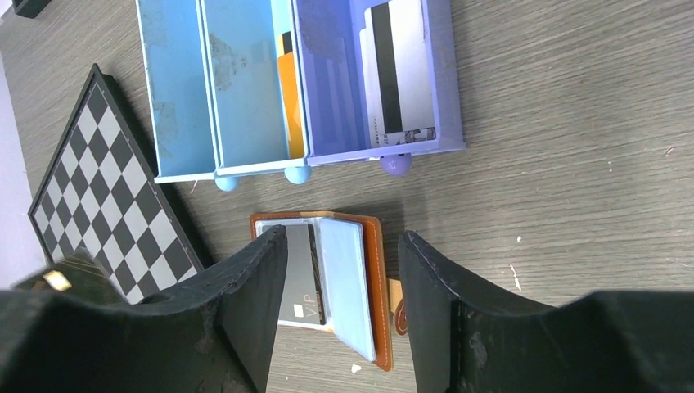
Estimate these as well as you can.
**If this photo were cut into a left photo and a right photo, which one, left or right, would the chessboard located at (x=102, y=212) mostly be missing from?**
right

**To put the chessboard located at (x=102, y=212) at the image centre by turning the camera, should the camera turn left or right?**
left

